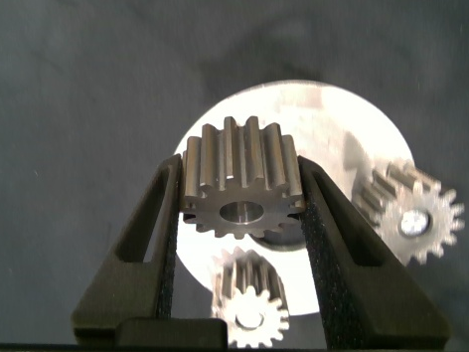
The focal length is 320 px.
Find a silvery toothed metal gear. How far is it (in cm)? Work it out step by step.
Pixel: (242, 196)
Endpoints: (183, 179), (299, 175)
Span in pixels = sqrt((299 - 183)^2 + (179 - 175)^2) = 116 px
True span ≈ 3.8 cm
Distance = focal length * true span / span in pixels = 320 * 3.8 / 116 = 10.5 cm
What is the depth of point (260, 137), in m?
0.11
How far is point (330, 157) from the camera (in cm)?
16.7
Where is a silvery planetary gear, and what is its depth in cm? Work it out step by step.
Pixel: (248, 295)
Endpoints: (213, 298), (284, 298)
Span in pixels = 284 - 213 = 71 px
True span ≈ 3.8 cm
Distance = focal length * true span / span in pixels = 320 * 3.8 / 71 = 17.1 cm
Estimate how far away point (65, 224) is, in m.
0.20
